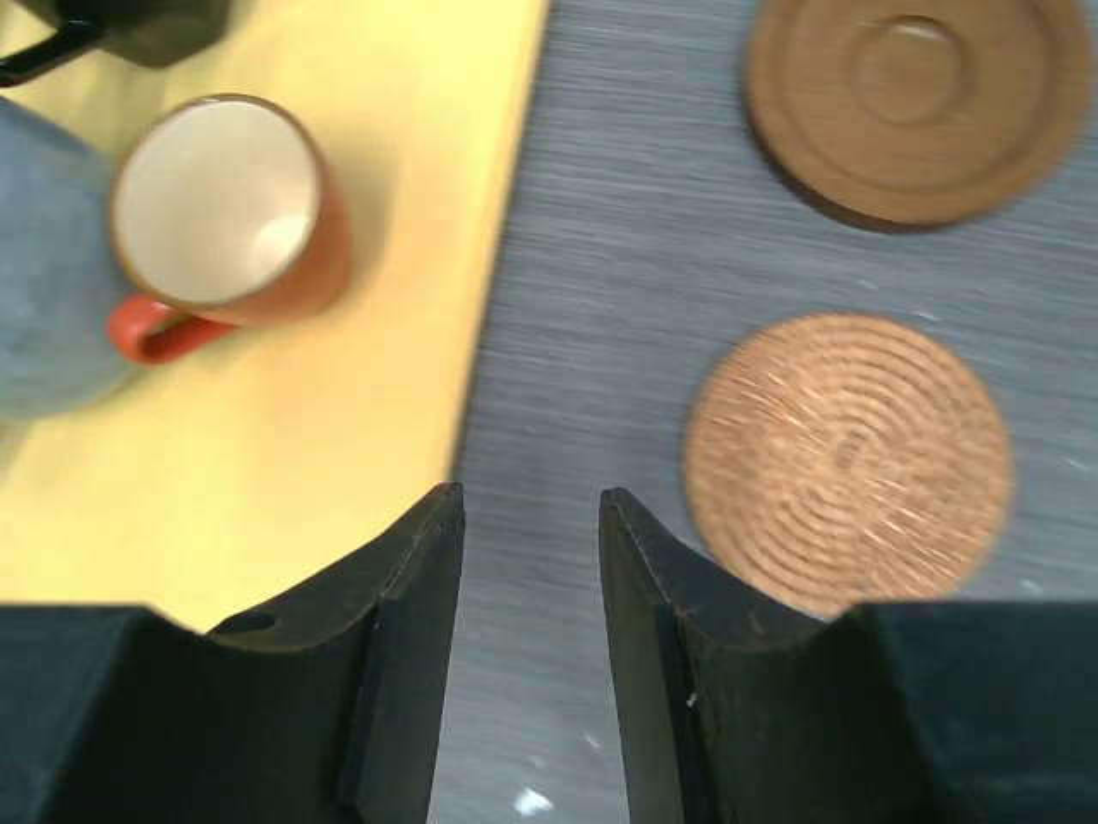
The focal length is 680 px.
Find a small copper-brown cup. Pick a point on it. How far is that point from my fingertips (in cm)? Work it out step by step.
Where the fingertips would meet: pixel (530, 500), depth: about 14.9 cm
Small copper-brown cup: pixel (230, 227), depth: about 22.1 cm
Ahead = object depth - fingertip depth = 22.1 - 14.9 = 7.2 cm
Right of the fingertips: about -10.0 cm
Down from the fingertips: about -8.1 cm
Distance = sqrt(ahead^2 + right^2 + down^2) = sqrt(7.2^2 + (-10.0)^2 + (-8.1)^2) = 14.7 cm
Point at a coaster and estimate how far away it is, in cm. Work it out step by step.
Pixel: (848, 462)
Opposite edges: (686, 490), (1005, 432)
Span in pixels = sqrt((1005 - 686)^2 + (490 - 432)^2) = 324 px
True span: about 10.0 cm
Depth = focal length * true span / span in pixels = 680 * 10.0 / 324 = 21.0 cm
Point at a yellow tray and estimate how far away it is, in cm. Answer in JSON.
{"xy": [246, 462], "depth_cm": 23.4}
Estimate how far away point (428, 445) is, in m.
0.227
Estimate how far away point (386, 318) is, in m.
0.235
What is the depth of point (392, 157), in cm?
24.2
